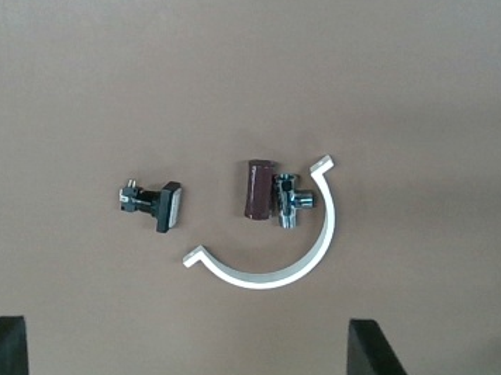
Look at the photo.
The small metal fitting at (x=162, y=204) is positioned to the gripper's left.
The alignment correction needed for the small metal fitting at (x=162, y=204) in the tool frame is 0.053 m left and 0.039 m down.
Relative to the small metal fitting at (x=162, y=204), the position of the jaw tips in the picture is lower.
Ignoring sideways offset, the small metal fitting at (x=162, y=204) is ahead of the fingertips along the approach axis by 0.413 m.
